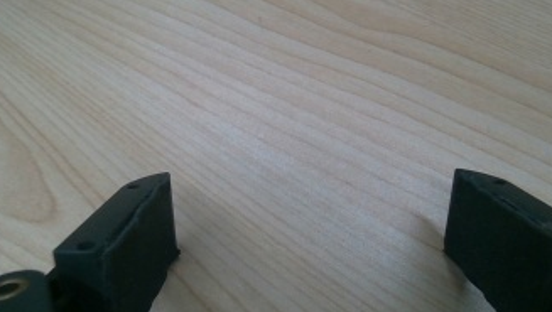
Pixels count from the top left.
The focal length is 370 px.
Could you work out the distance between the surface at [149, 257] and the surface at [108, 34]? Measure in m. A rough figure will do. approximately 0.11 m
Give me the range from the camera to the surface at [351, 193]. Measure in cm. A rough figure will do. approximately 11 cm
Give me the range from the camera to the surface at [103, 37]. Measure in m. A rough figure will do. approximately 0.14 m
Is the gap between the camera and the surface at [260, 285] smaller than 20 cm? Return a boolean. true
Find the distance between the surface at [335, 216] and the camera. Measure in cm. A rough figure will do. approximately 11 cm
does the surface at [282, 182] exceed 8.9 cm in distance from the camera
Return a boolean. true
